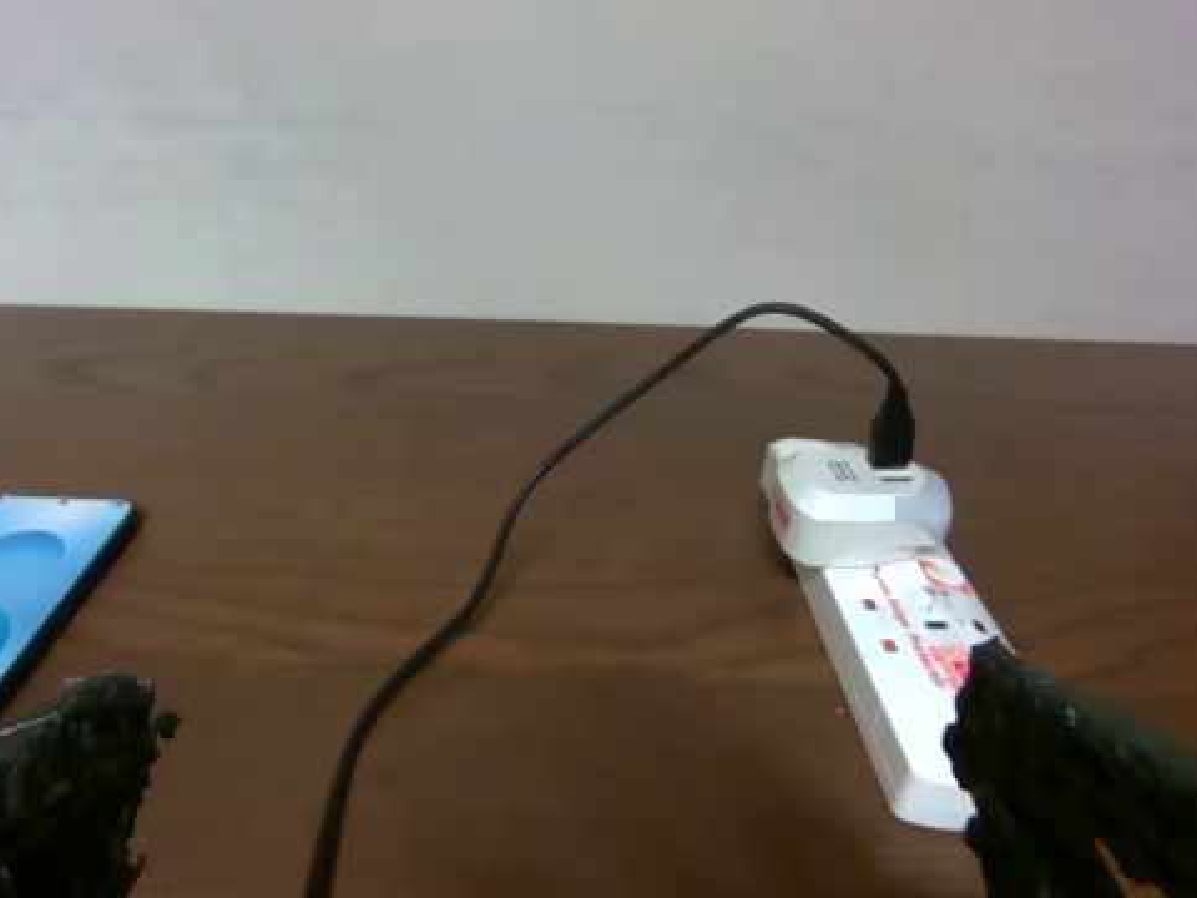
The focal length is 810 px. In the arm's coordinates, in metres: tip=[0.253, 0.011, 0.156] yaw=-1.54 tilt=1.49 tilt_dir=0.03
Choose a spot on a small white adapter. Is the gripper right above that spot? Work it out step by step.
Small white adapter: at (849, 502)
Where the gripper would land: below the image
Offset right in the image ≈ 0.131 m
Offset up in the image ≈ 0.211 m
Image right, in the arm's axes = (cos(yaw), sin(yaw)) = (cos(-1.54), sin(-1.54)) = (0.031, -1.000)
Image up, in the arm's axes = (-sin(yaw), cos(yaw)) = (1.000, 0.031)
Move = offset right × image right + offset up × image up = 0.131 × (0.031, -1.000) + 0.211 × (1.000, 0.031) = (0.215, -0.124) m
Target = tip + move = (0.253, 0.011) + (0.215, -0.124) = (0.468, -0.113) m
Distance to move = √(0.215² + (-0.124)²) = 0.248 m
Lined up (within 0.02 m)? 0.248 ≥ 0.02, so no
